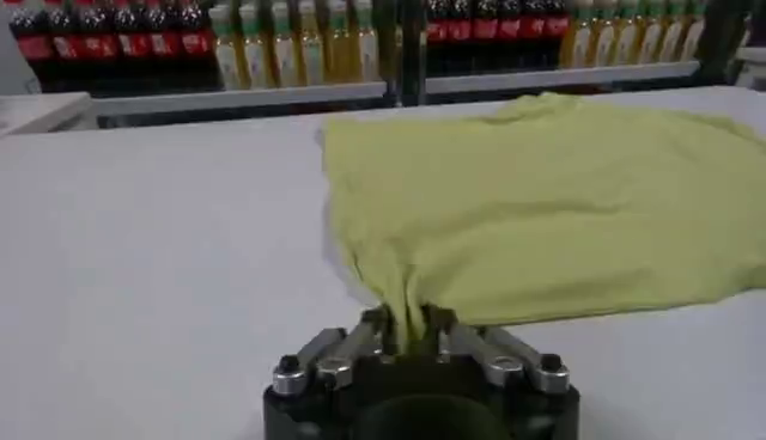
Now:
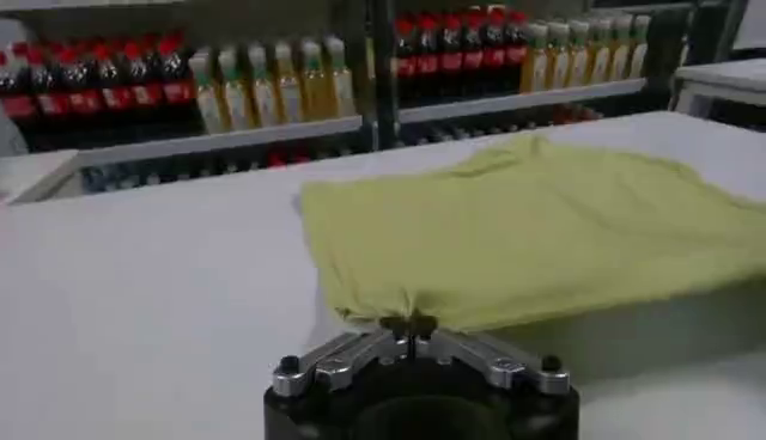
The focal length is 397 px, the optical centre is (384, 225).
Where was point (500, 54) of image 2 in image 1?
[540, 24]
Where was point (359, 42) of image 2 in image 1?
[388, 5]
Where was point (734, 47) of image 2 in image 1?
out of view
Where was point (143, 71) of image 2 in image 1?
[161, 18]
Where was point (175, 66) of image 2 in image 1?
[194, 15]
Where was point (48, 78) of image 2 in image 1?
[65, 20]
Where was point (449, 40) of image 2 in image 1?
[485, 5]
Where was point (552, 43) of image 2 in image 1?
[597, 16]
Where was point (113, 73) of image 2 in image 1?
[130, 19]
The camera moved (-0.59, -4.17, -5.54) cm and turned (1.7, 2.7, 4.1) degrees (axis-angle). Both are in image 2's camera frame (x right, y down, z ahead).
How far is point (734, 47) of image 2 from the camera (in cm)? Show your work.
Match in image 1: out of view, so can't triangulate
Depth by eye ≈ 205.9 cm
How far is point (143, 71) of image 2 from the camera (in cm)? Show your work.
Match in image 1: (161, 18)
Lens distortion: small
Without the rotation = (161, 18) rotated by (-1.7, -2.7, -4.1) degrees = (125, 44)
Disparity in y = 44 − 71 = -27 px
Pixels from centre = 44 − 225 = -181 px
Depth = (focal length × move down − pixels from centre × move ahead) / disparity = (397 × (-4.17) − (-181) × (-5.54)) / (-27) = (-1655.49 − 1002.74) / (-27) = -2658.23 / (-27) = 98.5 cm
